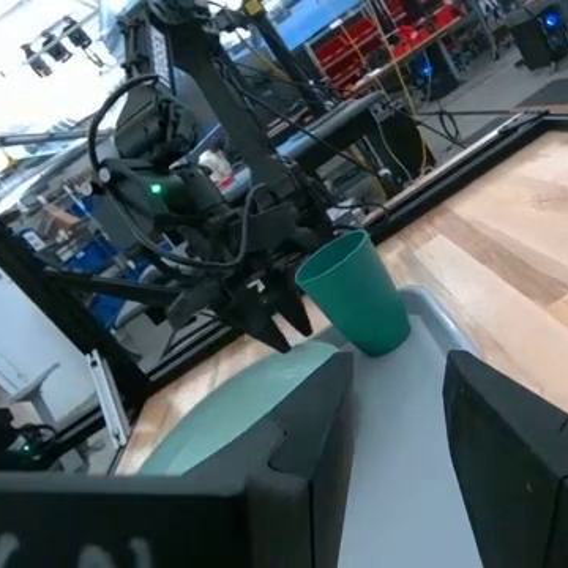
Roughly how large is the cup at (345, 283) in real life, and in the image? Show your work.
Real span ≈ 12.3 cm
Edge pixels: (325, 245), (382, 354)
Span in pixels = √((382 − 325)² + (354 − 245)²) = 123 px
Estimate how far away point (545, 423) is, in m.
0.071
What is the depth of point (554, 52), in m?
5.041
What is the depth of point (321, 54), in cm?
462.5
